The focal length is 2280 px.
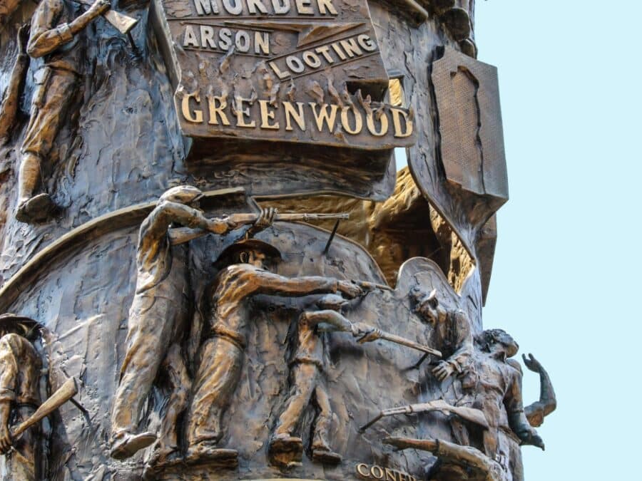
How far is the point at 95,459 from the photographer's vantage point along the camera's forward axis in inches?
728

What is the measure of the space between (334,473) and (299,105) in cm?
354

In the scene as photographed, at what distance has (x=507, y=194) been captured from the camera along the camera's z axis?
21.8 metres

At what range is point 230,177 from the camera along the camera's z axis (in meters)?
20.0

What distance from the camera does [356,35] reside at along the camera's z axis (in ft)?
68.5

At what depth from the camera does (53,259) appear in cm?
2001

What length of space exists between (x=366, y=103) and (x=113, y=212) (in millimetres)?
2468

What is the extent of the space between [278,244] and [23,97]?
3.27 meters

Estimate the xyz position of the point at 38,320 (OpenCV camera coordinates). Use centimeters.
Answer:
(-244, 69, 1970)

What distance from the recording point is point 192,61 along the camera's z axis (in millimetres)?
20218

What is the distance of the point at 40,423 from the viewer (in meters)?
18.9

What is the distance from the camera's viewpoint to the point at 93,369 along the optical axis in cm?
1900

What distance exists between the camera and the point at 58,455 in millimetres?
18702

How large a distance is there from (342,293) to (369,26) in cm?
292

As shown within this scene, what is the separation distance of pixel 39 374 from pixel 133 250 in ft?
4.46

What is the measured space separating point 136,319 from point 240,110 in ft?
7.60

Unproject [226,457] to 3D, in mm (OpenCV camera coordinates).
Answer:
(-753, 1733, 18125)

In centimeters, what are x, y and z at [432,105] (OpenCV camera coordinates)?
(106, -129, 2170)
